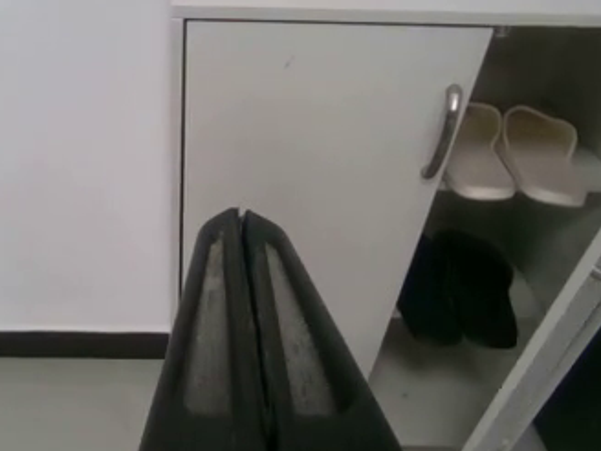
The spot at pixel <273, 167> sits 0.507 metres from the camera.
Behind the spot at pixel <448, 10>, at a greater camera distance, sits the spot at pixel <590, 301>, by 0.198 metres.
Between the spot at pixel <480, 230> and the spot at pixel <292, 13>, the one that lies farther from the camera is the spot at pixel <480, 230>.
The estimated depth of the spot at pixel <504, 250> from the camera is 0.901 metres.
